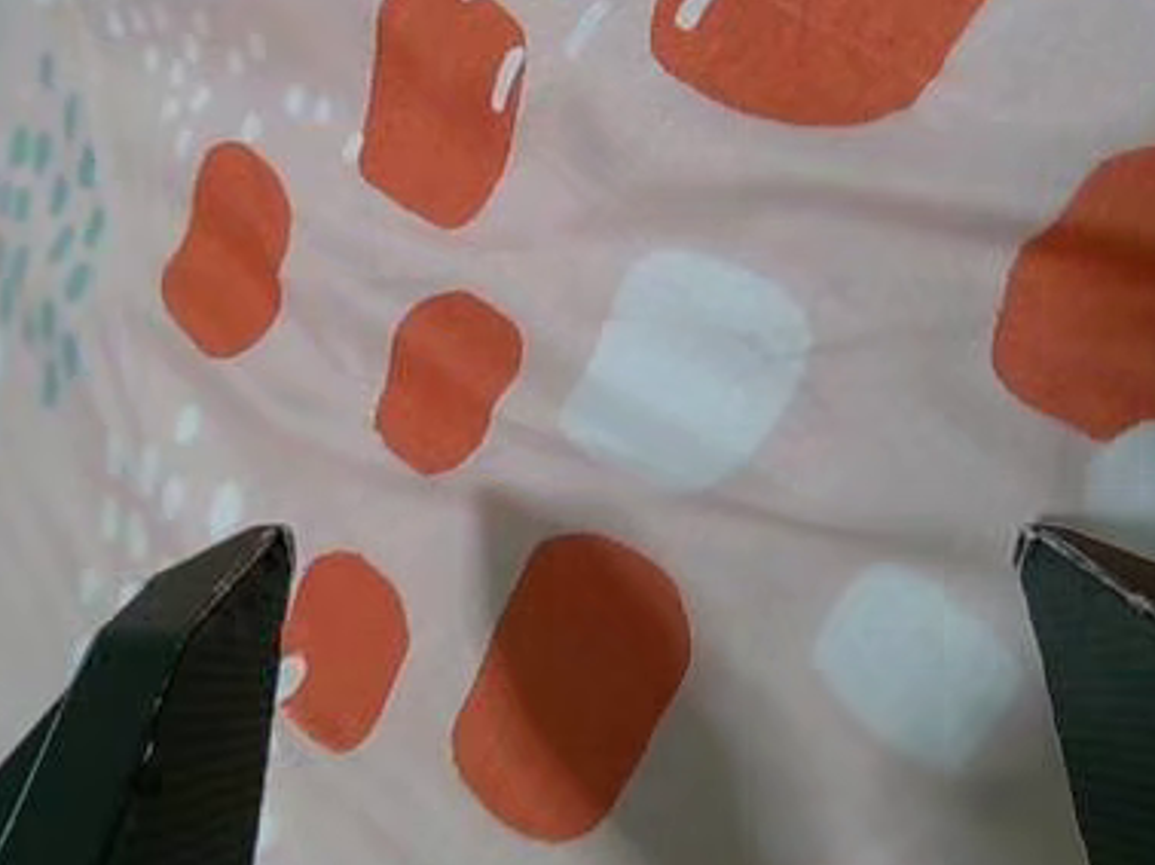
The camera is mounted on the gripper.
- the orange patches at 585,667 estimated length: 3.6 centimeters
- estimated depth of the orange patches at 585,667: 14.1 centimeters
